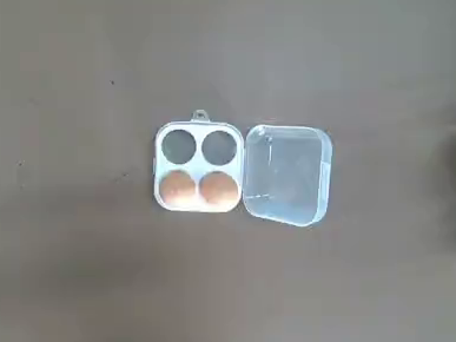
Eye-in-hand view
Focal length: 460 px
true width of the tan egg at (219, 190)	4.9 cm
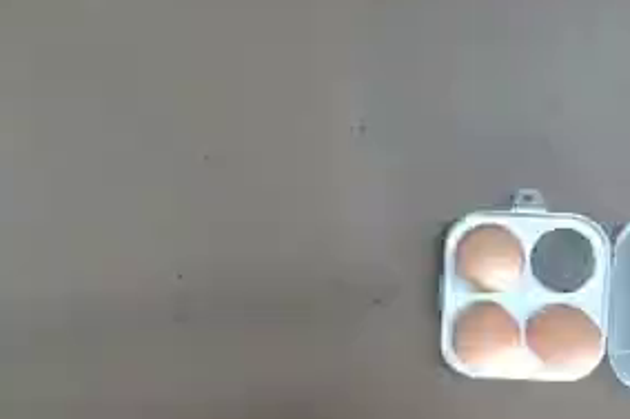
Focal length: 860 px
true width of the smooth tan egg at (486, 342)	4.1 cm
